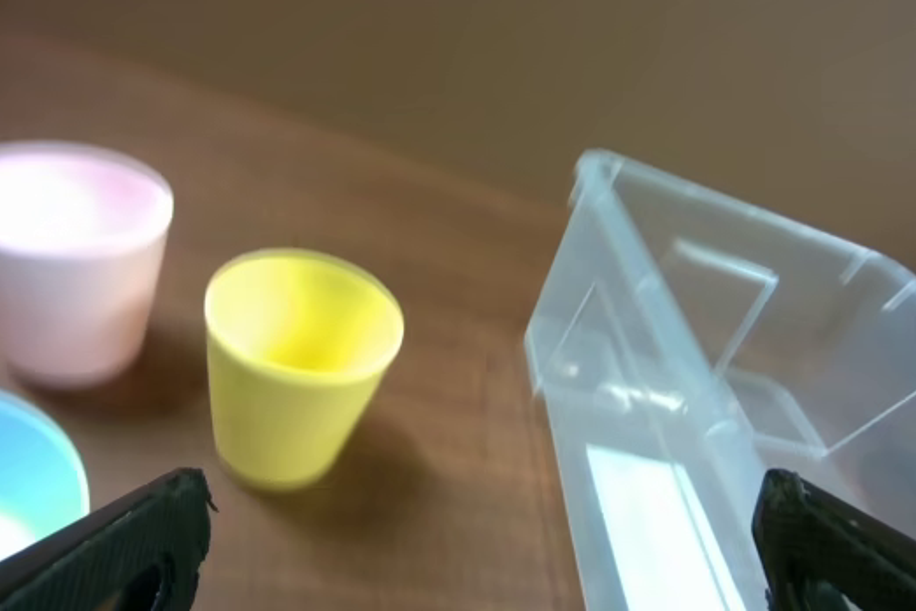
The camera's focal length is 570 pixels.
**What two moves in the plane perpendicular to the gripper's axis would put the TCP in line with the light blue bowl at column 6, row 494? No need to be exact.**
Move 17 centimeters to the left and 8 centimeters down.

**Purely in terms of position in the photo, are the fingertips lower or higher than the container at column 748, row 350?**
In the photo, the fingertips appear lower than the container at column 748, row 350.

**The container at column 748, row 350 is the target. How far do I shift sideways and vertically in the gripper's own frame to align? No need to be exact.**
The in-plane displacement from the gripper axis to the container at column 748, row 350 amounts to 21 centimeters to the right and 17 centimeters down.

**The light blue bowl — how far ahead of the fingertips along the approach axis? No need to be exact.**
Roughly 7 centimeters ahead of the tips.

